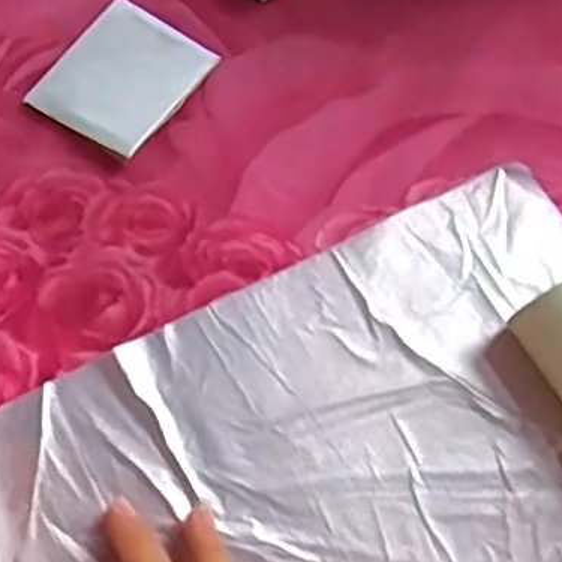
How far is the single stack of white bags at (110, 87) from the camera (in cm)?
43.5
